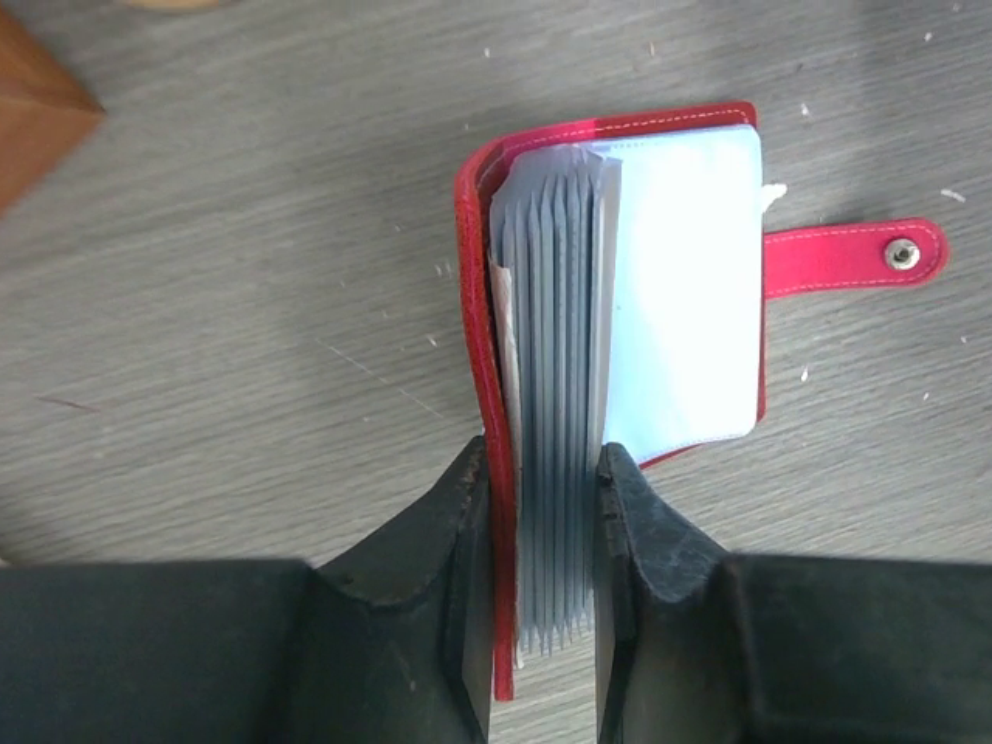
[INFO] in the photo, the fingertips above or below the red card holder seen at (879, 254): below
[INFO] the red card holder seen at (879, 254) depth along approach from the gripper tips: 87 millimetres
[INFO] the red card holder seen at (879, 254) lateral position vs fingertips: 108 millimetres to the right
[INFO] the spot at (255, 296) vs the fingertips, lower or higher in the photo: higher
